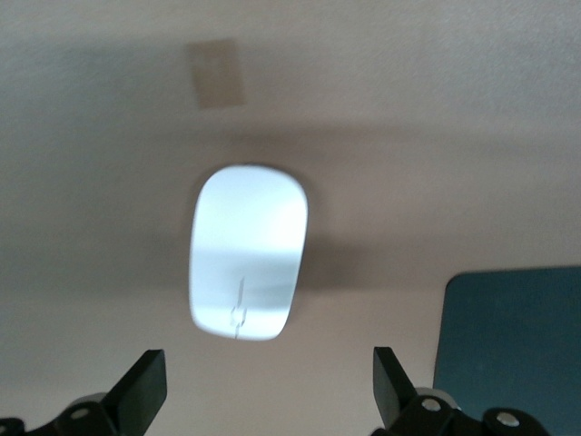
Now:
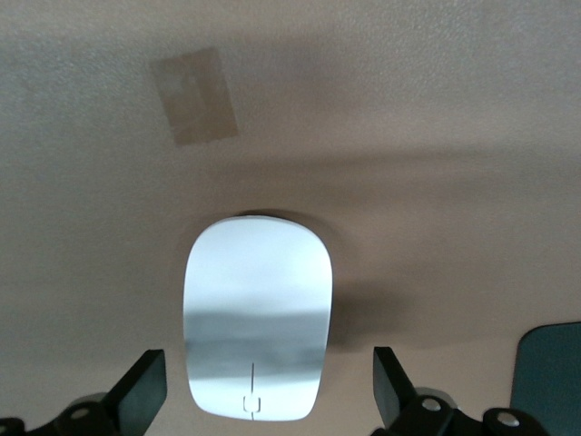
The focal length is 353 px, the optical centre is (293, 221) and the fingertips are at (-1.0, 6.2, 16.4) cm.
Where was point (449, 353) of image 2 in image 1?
[393, 293]
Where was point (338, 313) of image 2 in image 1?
[308, 256]
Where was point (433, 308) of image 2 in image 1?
[382, 255]
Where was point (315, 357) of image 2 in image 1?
[287, 291]
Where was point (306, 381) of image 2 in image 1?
[278, 310]
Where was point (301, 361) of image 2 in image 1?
[276, 295]
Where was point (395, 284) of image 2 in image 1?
[354, 234]
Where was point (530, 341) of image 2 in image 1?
[455, 284]
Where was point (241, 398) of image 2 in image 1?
[229, 313]
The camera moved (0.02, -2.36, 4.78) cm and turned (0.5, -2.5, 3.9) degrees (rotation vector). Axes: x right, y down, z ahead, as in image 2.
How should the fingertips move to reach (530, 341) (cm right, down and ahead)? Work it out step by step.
Match in image 1: (455, 284)
Lens distortion: small
With the camera's turn undone = (455, 284) rotated by (-0.5, 2.5, -3.9) degrees = (478, 277)
Disparity in y = 277 - 341 = -64 px
Pixels from centre = 277 - 221 = 56 px
Depth = (focal length × move down - pixels from centre × move ahead) / disparity = (353 × (-2.36) - 56 × 4.78) / (-64) = (-833.08 - 267.68) / (-64) = -1100.76 / (-64) = 17.2 cm
Right of the camera ≈ 11.7 cm
Down from the camera ≈ 5.9 cm
Offset = (right, down, depth) - fingertips = (11.7, 5.9, 17.2) - (-1.0, 6.2, 16.4) = (12.7, -0.3, 0.8) cm
Between the fingers? no
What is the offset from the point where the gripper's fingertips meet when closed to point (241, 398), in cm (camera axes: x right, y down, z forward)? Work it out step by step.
Match in image 1: (229, 313)
Lens distortion: small
With the camera's turn undone = (229, 313) rotated by (-0.5, 2.5, -3.9) degrees = (251, 319)
Disparity in y = 319 - 398 = -79 px
Pixels from centre = 319 - 221 = 98 px
Depth = (focal length × move down - pixels from centre × move ahead) / disparity = (353 × (-2.36) - 98 × 4.78) / (-79) = (-833.08 - 468.44) / (-79) = -1301.52 / (-79) = 16.5 cm
Right of the camera = (x - centre x) × depth / focal length = (241 - 293) × 16.5 / 353 = -2.4 cm
Down from the camera = (y - centre y) × depth / focal length = (398 - 221) × 16.5 / 353 = 8.3 cm
Offset = (right, down, depth) - fingertips = (-2.4, 8.3, 16.5) - (-1.0, 6.2, 16.4) = (-1.4, 2.1, 0.1) cm
Between the fingers? no
